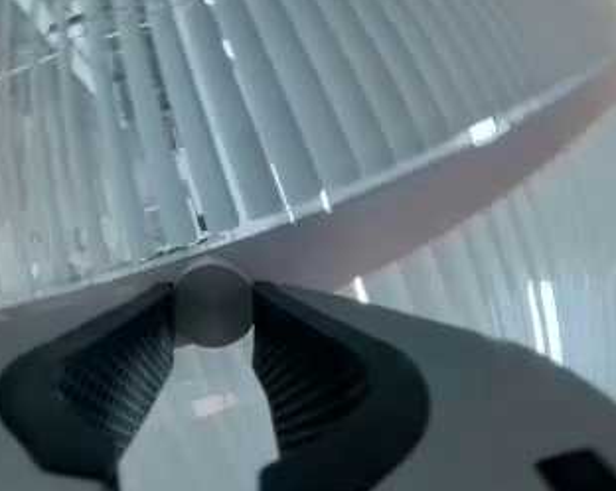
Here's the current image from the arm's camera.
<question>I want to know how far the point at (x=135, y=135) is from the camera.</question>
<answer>about 14.0 cm</answer>
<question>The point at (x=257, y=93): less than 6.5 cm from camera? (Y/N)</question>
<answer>N</answer>
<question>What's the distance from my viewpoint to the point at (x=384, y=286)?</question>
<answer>about 17.9 cm</answer>
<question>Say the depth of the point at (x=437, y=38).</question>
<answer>about 19.2 cm</answer>
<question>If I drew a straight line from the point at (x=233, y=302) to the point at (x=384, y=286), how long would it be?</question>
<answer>about 9.2 cm</answer>
